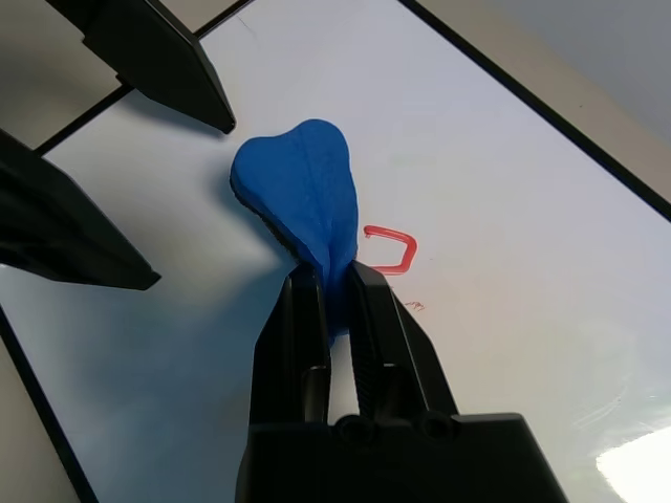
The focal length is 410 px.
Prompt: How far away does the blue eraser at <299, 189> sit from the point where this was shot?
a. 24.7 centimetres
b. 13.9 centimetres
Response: b

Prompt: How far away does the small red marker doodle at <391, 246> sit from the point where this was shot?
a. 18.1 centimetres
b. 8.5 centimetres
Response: a

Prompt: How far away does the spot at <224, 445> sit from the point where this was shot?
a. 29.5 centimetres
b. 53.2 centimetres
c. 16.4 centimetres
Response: c

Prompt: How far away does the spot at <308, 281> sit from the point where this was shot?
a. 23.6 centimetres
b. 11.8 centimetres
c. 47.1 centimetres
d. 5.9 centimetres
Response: b

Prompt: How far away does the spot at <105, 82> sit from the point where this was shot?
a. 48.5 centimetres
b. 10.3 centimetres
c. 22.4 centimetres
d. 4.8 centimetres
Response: c

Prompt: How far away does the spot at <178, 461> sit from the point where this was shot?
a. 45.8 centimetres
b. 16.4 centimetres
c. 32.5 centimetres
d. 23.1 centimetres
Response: b

